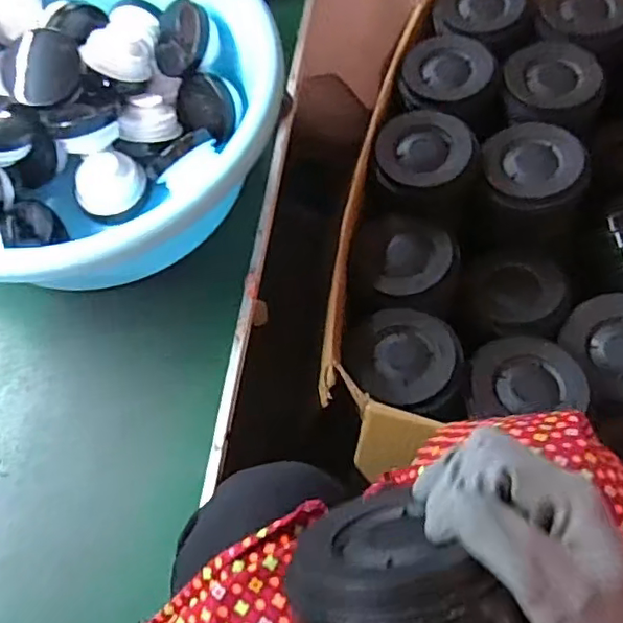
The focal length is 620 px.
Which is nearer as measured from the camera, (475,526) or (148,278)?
(475,526)

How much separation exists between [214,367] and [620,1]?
0.680 metres

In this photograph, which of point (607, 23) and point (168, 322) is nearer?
point (168, 322)

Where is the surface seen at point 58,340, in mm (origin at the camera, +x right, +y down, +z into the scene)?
(-236, 26, 564)

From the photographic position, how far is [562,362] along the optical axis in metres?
0.639

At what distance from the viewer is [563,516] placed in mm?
308

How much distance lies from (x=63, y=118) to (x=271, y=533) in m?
0.433

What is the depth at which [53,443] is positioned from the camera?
0.537m

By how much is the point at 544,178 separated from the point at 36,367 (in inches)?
22.37

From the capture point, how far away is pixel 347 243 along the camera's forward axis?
2.242 ft

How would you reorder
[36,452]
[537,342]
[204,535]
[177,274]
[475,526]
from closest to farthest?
[475,526]
[204,535]
[36,452]
[177,274]
[537,342]

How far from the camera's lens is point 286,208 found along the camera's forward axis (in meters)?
0.973

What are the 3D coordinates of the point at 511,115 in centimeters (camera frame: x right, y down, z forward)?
(24.6, -24.2, 75.9)

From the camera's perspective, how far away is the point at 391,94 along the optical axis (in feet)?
2.495

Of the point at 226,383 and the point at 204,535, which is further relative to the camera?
the point at 226,383

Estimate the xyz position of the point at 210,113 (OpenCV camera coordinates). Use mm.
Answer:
(-106, -209, 630)

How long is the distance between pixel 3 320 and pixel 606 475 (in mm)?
516

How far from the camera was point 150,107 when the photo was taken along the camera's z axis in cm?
60.3

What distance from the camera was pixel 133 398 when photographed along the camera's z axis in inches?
21.87

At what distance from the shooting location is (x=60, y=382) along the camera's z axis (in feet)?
1.817

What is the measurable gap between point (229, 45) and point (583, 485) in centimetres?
51.0

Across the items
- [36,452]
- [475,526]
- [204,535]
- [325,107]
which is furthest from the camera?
[325,107]

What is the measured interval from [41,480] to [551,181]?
600 mm
